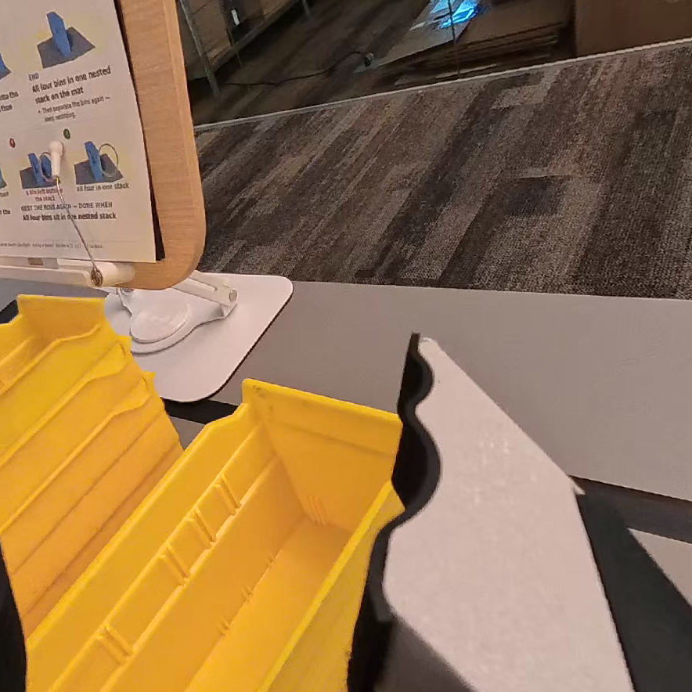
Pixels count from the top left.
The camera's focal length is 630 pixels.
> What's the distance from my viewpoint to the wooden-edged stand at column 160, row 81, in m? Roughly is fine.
0.34
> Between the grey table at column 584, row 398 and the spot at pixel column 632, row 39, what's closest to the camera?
grey table at column 584, row 398
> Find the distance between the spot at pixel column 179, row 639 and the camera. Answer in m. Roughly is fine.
0.30
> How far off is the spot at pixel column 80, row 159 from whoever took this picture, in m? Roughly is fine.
0.39
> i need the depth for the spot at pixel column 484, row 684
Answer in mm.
67
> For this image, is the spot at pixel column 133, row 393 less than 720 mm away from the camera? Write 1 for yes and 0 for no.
1
